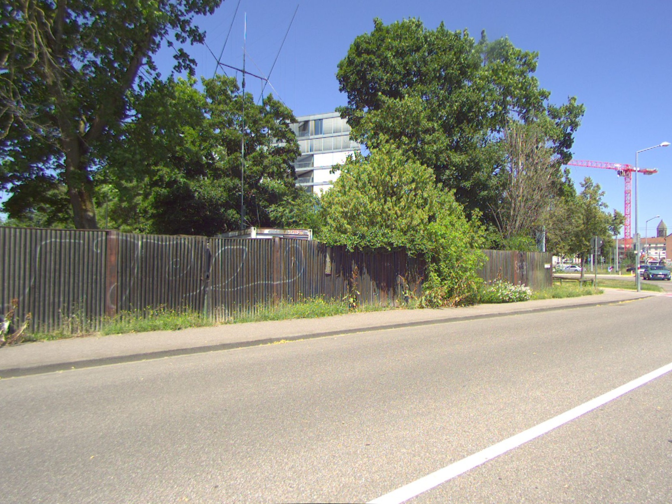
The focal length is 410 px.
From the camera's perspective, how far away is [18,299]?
7673 millimetres

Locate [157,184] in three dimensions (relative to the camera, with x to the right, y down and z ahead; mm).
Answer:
(-12205, -4443, 28038)

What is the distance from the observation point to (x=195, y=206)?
28713mm

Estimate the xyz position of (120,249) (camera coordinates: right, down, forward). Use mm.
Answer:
(-4606, -59, 8734)

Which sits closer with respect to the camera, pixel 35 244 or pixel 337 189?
pixel 35 244

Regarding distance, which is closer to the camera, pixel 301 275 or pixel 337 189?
pixel 301 275

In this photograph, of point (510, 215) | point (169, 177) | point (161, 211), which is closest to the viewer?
point (510, 215)

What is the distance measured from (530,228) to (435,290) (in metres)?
10.2

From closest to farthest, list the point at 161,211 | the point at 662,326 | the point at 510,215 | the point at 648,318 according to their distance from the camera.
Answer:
1. the point at 662,326
2. the point at 648,318
3. the point at 510,215
4. the point at 161,211

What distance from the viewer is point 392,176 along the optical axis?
1687cm

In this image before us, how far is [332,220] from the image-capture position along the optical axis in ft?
57.4

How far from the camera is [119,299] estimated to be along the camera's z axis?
8.72 metres

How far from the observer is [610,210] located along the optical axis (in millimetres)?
34135

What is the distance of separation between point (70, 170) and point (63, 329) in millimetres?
8897

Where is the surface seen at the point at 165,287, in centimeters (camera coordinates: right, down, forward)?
(-385, 78, 927)

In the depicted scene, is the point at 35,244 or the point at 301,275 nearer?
the point at 35,244

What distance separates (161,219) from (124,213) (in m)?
14.0

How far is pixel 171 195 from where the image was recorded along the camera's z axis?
101 feet

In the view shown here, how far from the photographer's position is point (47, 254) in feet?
26.1

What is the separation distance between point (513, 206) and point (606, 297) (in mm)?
5464

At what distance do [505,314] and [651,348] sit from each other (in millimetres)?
4881

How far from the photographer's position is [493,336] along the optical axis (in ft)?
28.4

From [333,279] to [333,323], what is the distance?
2906 millimetres
